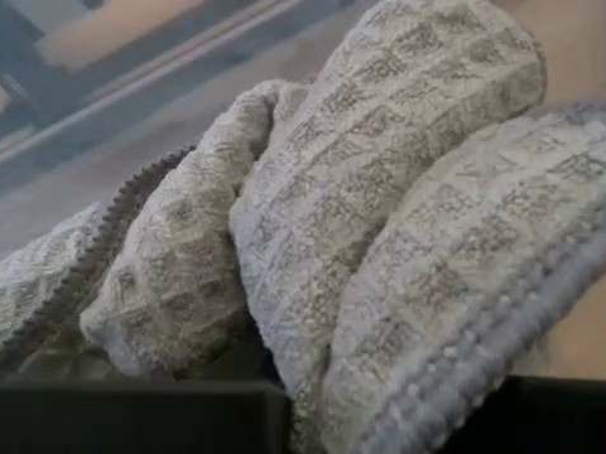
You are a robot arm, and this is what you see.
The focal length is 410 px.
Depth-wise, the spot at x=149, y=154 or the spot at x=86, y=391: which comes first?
The spot at x=86, y=391
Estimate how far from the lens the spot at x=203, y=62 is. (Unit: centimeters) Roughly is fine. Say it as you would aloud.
Sixteen centimetres
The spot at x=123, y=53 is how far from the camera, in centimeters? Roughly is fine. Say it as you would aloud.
Sixteen centimetres
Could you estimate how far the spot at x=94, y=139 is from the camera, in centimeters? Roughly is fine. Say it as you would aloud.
Sixteen centimetres
